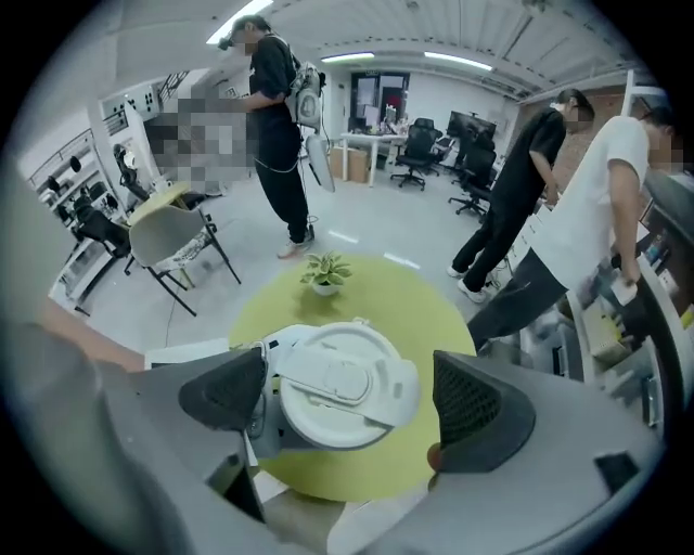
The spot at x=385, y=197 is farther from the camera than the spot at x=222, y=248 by 0.8 metres.
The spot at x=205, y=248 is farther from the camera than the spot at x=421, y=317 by 1.1 metres.
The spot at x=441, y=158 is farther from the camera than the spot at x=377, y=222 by 1.2 metres.
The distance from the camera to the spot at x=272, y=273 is 1.2 metres.
